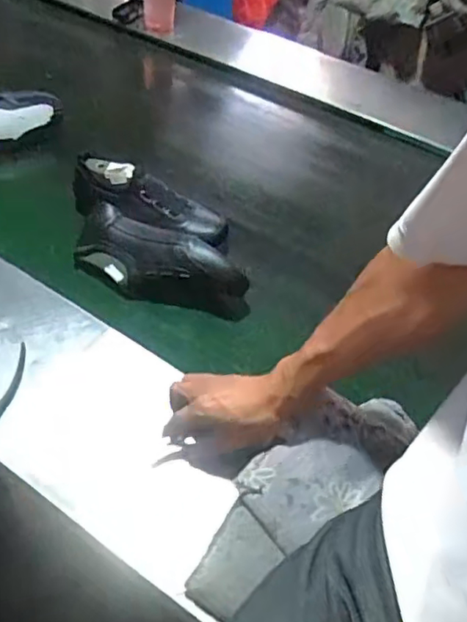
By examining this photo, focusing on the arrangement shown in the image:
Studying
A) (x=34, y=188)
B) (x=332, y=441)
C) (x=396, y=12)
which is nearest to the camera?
(x=332, y=441)

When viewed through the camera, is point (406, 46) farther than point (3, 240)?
Yes

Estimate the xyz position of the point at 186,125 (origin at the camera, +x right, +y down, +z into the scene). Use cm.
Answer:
(-10.7, -42.4, 127.1)

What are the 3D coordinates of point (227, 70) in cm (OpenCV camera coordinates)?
(-1.6, -58.9, 135.8)

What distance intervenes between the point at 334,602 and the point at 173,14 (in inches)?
59.55

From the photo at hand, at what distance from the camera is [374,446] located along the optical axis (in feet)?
2.063

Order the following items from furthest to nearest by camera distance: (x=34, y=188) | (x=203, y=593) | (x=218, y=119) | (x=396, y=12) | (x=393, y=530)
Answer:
(x=396, y=12) → (x=218, y=119) → (x=34, y=188) → (x=203, y=593) → (x=393, y=530)

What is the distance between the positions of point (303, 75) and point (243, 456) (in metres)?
1.156

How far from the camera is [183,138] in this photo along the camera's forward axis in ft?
4.135

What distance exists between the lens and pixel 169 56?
54.88 inches

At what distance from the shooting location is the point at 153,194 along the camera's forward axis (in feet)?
2.986

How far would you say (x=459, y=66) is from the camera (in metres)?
1.462

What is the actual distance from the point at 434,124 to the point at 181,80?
0.667m

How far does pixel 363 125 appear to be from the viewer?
3.996ft

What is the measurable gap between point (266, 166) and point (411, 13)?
623 millimetres

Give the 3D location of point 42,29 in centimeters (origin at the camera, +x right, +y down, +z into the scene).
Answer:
(-49.0, -72.3, 139.5)

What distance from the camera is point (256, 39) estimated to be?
1.521m

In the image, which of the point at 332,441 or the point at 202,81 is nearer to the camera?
the point at 332,441

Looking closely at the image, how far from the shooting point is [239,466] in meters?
0.627

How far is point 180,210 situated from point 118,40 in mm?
802

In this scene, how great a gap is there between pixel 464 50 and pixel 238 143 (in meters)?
0.665

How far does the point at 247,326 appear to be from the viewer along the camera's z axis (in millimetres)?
871

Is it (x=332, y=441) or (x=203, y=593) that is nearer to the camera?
(x=203, y=593)
